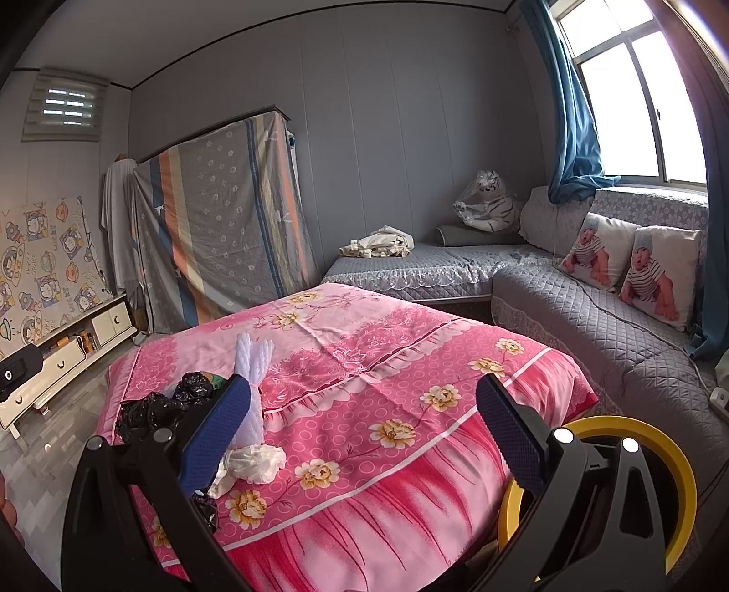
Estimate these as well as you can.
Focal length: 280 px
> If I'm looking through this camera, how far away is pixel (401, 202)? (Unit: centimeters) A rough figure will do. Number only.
224
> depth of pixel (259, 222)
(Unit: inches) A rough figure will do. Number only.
72
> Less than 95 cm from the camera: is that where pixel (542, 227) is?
no
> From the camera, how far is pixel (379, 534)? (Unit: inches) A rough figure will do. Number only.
6
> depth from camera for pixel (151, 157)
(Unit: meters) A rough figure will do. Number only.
1.69
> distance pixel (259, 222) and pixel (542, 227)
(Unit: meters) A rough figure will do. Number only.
2.04
